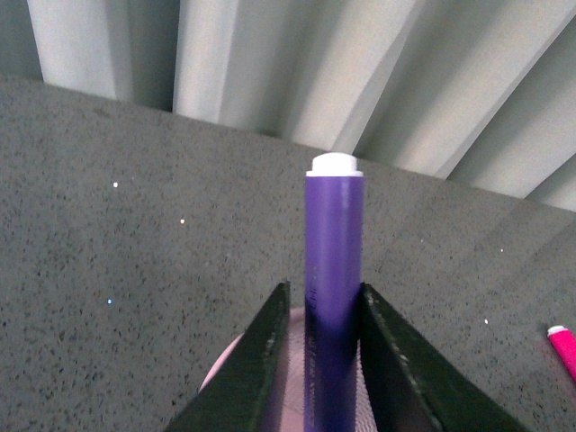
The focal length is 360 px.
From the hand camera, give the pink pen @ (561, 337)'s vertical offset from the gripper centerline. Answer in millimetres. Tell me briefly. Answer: About 159 mm down.
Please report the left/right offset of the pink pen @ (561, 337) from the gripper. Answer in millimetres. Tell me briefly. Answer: Something like 216 mm right.
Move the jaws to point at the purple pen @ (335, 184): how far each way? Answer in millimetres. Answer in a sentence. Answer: Move 3 mm right and 33 mm up to align with the purple pen @ (335, 184).
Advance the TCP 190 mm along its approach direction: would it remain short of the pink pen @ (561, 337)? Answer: No
